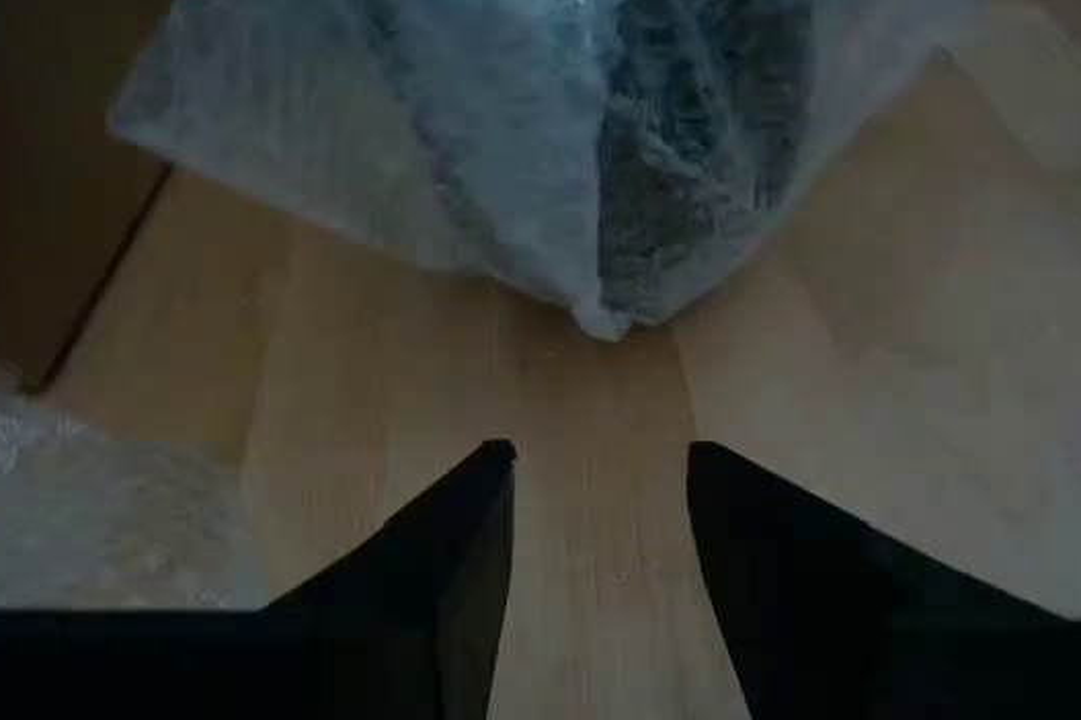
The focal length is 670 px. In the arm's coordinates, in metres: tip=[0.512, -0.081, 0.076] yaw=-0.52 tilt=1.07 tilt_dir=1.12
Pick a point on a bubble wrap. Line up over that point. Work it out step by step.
Bubble wrap: pixel (565, 136)
Where the gripper would land: (613, 611)
Offset right in the picture ≈ -0.001 m
Offset up in the picture ≈ 0.057 m
Picture right, in the arm's axes = (cos(yaw), sin(yaw)) = (cos(-0.52), sin(-0.52)) = (0.868, -0.497)
Picture up, in the arm's axes = (-sin(yaw), cos(yaw)) = (0.497, 0.868)
Move = offset right × picture right + offset up × picture up = -0.001 × (0.868, -0.497) + 0.057 × (0.497, 0.868) = (0.027, 0.050) m
Target = tip + move = (0.512, -0.081) + (0.027, 0.050) = (0.539, -0.031) m
Distance to move = √(0.027² + 0.050²) = 0.057 m
Lined up before the move (within 0.02 m)? 0.057 ≥ 0.02, so no
